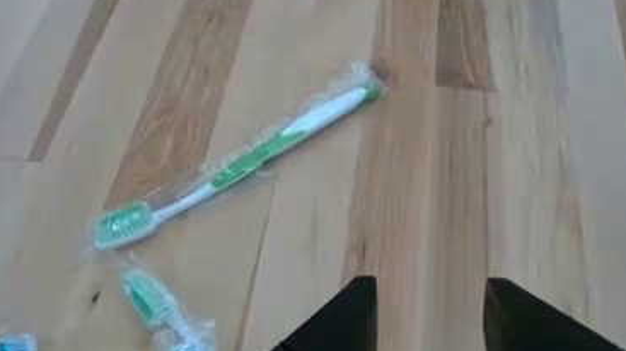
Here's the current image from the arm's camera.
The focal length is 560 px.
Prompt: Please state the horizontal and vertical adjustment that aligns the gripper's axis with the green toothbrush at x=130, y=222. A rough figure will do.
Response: The alignment correction needed for the green toothbrush at x=130, y=222 in the end effector's frame is 14 cm to the left and 5 cm down.

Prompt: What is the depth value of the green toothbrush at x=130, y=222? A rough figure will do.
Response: About 29 cm.

